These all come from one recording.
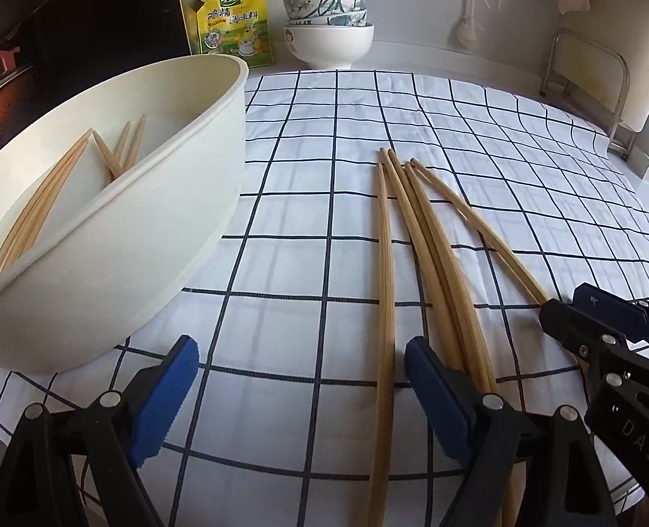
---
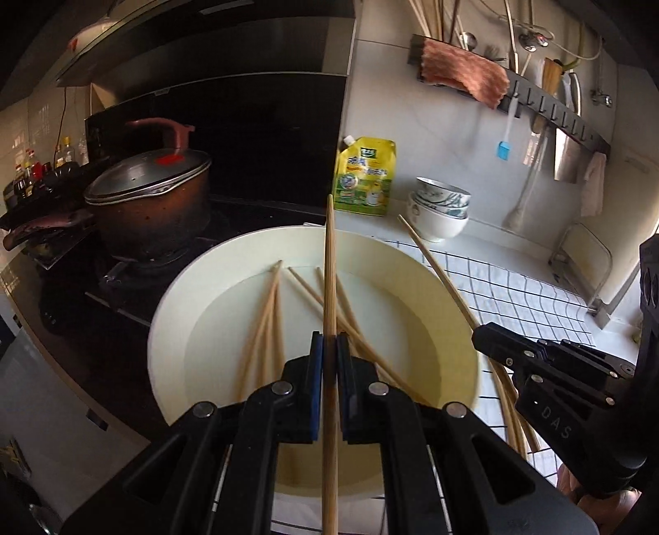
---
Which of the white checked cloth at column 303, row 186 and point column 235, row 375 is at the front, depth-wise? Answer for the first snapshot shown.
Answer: Point column 235, row 375
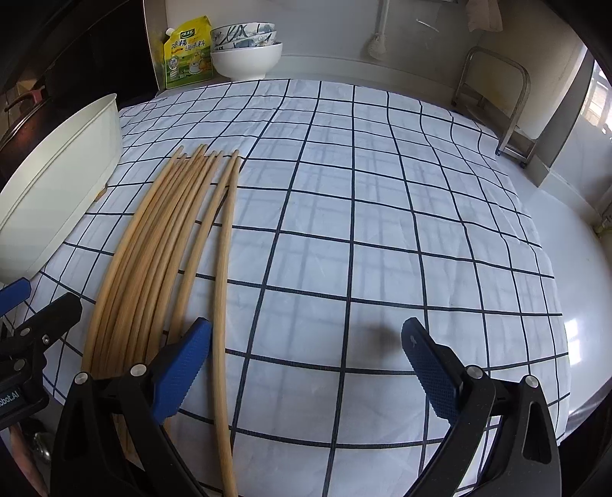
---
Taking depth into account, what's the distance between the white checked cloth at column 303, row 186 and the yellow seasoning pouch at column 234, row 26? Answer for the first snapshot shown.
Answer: 41.9 cm
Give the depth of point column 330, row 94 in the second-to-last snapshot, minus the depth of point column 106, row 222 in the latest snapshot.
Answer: 22.6 cm
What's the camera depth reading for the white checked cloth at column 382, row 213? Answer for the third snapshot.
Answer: 16.0 cm
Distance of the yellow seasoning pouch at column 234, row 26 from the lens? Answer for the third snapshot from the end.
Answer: 37.2 cm
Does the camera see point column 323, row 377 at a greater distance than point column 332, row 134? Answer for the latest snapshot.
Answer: No
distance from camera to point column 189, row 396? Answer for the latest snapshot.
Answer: 9.3 cm
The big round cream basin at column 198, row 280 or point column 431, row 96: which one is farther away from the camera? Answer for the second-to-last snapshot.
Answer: Point column 431, row 96
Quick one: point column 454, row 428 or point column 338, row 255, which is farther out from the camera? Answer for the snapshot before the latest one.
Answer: Point column 338, row 255
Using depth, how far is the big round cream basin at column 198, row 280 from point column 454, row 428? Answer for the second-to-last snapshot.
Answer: 25.4 cm
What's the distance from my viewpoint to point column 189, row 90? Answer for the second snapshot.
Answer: 38.3 cm
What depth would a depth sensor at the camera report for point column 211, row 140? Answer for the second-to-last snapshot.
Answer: 45.8 cm
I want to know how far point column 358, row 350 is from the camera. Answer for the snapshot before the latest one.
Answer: 24.1 cm
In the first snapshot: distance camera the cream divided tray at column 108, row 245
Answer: 7.6 cm
